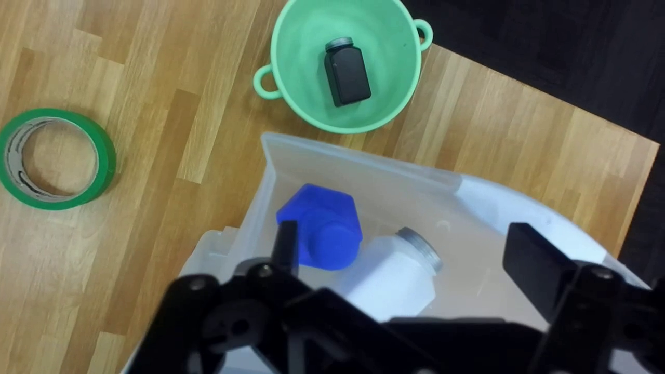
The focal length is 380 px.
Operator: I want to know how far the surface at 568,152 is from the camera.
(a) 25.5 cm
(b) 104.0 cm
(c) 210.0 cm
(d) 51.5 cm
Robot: d
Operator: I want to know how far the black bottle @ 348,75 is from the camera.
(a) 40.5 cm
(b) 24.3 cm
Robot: a
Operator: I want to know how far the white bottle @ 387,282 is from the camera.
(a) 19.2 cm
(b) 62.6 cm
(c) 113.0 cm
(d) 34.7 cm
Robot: a
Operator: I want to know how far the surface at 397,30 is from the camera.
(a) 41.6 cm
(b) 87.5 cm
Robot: a
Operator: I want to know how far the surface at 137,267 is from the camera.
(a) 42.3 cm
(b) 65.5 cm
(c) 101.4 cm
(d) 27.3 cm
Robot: a
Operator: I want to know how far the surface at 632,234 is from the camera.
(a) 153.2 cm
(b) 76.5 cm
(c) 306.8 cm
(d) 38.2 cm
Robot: a
